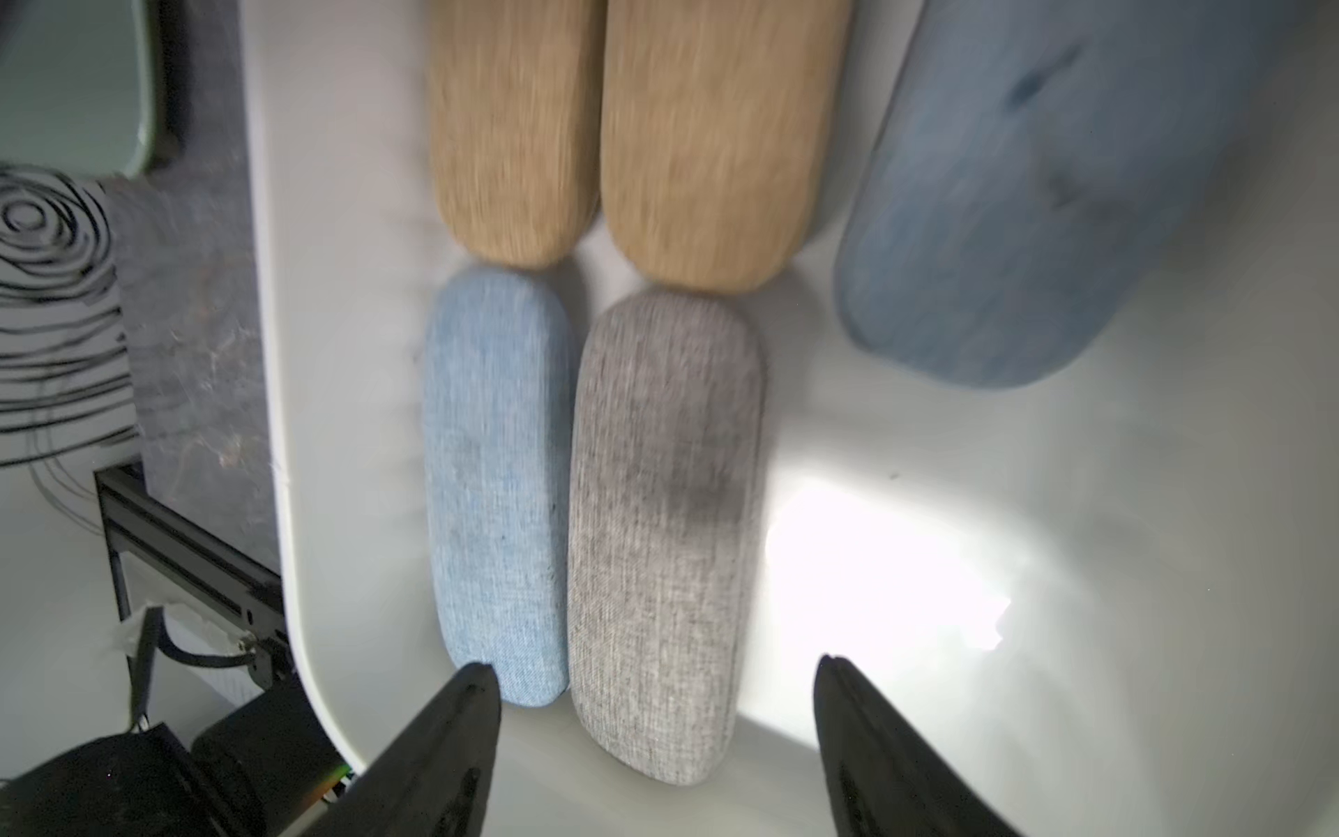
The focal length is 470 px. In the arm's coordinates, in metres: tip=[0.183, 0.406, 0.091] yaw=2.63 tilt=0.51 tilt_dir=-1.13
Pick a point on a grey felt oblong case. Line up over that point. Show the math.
Grey felt oblong case: pixel (662, 507)
Spot straight below the gripper: (728, 574)
Error right in the picture: about -0.021 m
Error up in the picture: about 0.017 m
Picture right, in the arm's axes = (cos(yaw), sin(yaw)) = (cos(2.63), sin(2.63)) = (-0.872, 0.490)
Picture up, in the arm's axes = (-sin(yaw), cos(yaw)) = (-0.490, -0.872)
Move = error right * picture right + error up * picture up = -0.021 * (-0.872, 0.490) + 0.017 * (-0.490, -0.872) = (0.010, -0.025) m
Target = tip + move = (0.183, 0.406) + (0.010, -0.025) = (0.193, 0.381) m
Distance to move = sqrt(0.010^2 + (-0.025)^2) = 0.027 m
Lined up already (within 0.02 m)? 0.027 >= 0.02, so no
